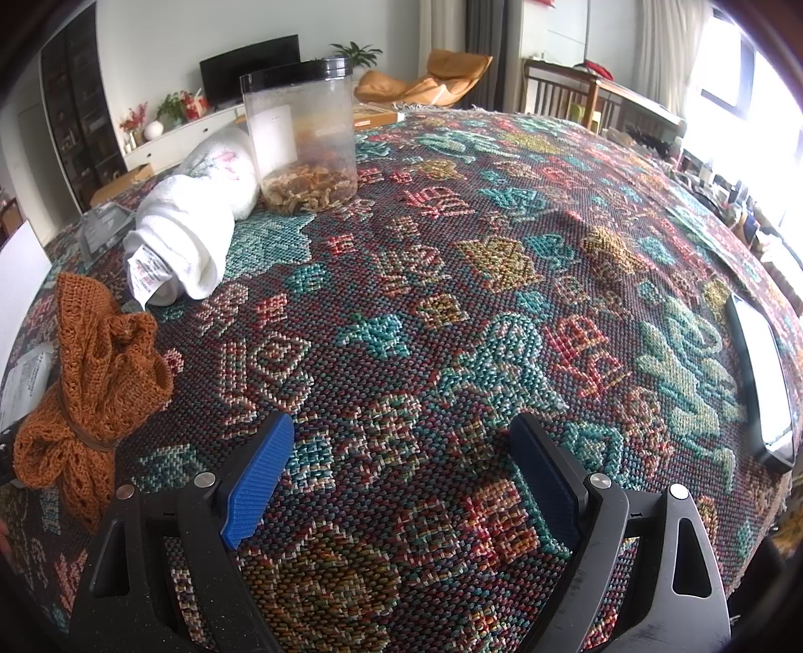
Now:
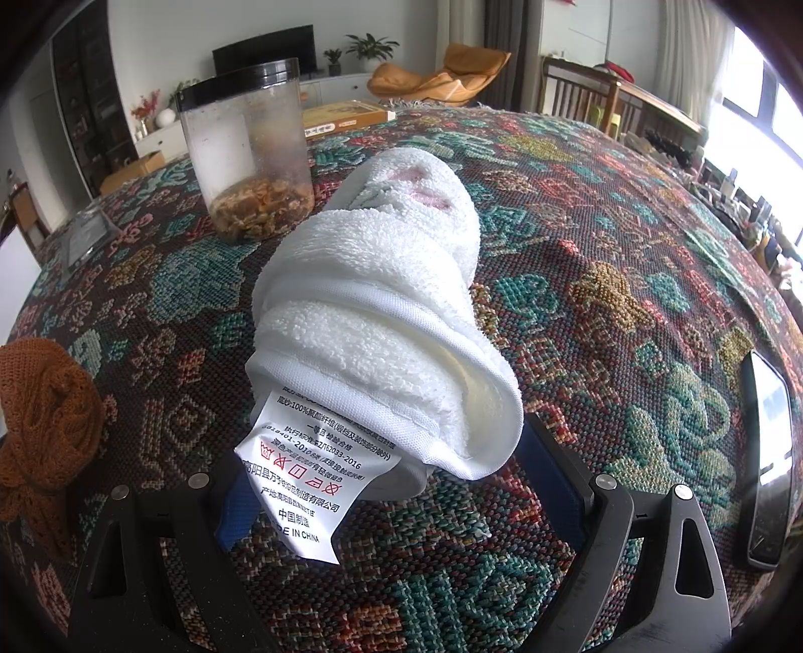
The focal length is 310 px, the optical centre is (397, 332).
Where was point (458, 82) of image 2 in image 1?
[443, 86]
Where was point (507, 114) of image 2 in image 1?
[500, 115]
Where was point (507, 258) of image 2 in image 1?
[529, 223]
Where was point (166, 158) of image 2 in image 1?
[155, 170]
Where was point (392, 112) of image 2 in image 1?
[401, 113]
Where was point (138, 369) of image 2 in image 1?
[206, 321]
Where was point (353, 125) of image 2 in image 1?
[367, 125]
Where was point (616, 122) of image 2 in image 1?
[597, 119]
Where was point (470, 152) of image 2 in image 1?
[479, 147]
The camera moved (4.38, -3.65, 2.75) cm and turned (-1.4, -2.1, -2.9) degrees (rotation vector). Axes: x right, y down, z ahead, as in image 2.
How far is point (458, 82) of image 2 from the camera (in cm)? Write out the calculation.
Match in image 1: (443, 86)
Lens distortion: too large to triangulate
Depth ≈ 126.5 cm
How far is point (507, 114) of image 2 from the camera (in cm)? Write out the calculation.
Match in image 1: (500, 115)
Lens distortion: too large to triangulate
Depth ≈ 43.4 cm
